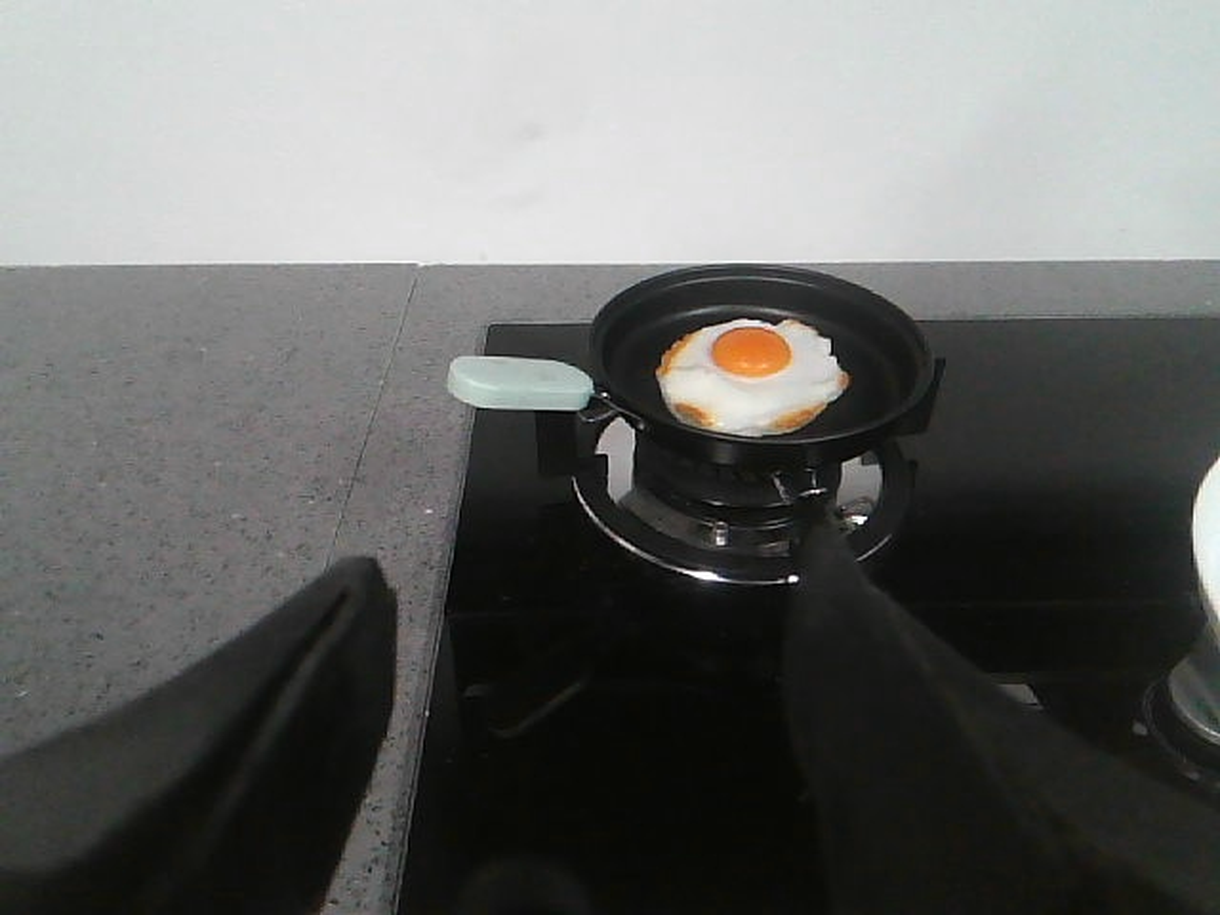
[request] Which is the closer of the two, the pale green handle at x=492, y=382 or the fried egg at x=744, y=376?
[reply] It's the pale green handle.
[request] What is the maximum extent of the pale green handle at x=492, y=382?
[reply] I make the pale green handle at x=492, y=382 about 6.2 centimeters.
